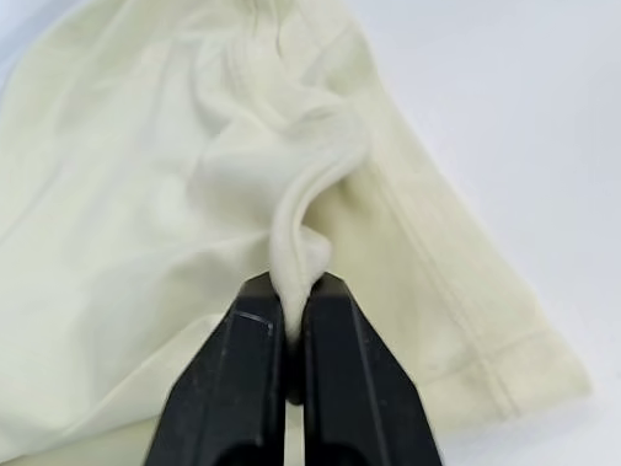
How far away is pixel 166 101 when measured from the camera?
22.9 cm

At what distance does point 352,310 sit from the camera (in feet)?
0.228

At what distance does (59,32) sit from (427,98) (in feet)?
0.961

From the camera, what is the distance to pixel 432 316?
11.3cm

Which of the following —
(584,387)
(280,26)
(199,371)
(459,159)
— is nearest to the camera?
(199,371)

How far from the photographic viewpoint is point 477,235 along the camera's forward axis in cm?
12.5

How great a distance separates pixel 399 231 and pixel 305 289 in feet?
0.203

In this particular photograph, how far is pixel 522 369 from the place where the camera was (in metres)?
0.104

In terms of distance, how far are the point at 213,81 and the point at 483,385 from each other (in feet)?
0.647

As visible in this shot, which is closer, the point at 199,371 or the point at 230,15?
the point at 199,371

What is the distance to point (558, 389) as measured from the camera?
10.4 cm

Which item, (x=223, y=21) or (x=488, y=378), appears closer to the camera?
(x=488, y=378)

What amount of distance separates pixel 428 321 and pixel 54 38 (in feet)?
1.125

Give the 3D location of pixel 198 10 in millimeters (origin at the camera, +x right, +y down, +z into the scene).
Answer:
(-76, -150, 258)

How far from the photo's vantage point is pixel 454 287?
0.116 meters

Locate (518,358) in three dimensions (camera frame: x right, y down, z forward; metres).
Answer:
(0.058, 0.035, 0.105)

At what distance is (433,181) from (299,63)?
10.4 centimetres

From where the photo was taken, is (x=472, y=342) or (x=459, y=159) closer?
(x=472, y=342)

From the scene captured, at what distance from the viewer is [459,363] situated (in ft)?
0.351

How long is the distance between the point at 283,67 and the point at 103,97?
141 mm

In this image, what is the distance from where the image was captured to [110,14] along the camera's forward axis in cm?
28.6

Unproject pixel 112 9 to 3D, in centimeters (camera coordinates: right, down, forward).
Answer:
(-15.1, -17.0, 28.8)

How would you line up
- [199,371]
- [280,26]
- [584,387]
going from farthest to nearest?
[280,26] > [584,387] > [199,371]
